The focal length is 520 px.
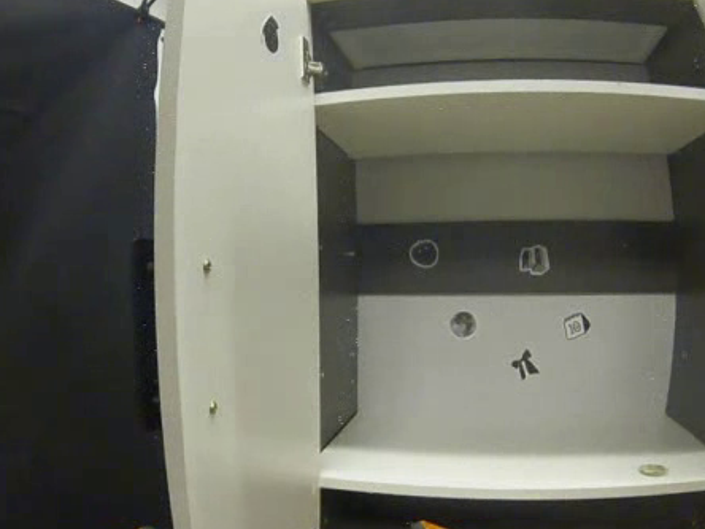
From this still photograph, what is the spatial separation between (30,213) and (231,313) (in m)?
0.751

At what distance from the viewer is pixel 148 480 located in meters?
1.051

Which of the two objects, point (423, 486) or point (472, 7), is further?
point (472, 7)

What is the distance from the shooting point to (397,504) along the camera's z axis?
70.6 centimetres

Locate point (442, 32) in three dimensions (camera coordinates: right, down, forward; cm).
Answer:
(12.8, -35.2, 61.0)

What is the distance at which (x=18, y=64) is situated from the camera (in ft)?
2.531

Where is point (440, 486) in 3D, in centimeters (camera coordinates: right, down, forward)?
(9.5, 24.9, 45.9)

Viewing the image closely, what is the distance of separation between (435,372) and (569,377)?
0.202m

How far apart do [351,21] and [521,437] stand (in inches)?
25.23

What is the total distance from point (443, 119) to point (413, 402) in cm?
45.5

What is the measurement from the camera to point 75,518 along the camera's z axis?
0.850 meters

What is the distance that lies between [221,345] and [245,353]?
3.7cm

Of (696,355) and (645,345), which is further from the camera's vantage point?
(645,345)

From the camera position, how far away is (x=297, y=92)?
0.469 meters

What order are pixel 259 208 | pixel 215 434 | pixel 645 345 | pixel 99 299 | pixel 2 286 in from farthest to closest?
pixel 99 299 > pixel 2 286 > pixel 645 345 > pixel 259 208 > pixel 215 434

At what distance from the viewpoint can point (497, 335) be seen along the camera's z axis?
27.84 inches

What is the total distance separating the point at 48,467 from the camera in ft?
2.678

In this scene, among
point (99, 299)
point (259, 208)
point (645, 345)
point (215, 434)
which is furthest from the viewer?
point (99, 299)

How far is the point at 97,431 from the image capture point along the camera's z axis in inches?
37.02

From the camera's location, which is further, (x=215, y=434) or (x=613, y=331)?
(x=613, y=331)

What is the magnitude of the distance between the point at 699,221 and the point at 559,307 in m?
0.250

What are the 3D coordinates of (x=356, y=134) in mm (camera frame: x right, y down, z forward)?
(8, -187, 625)

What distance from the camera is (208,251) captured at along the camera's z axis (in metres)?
0.299
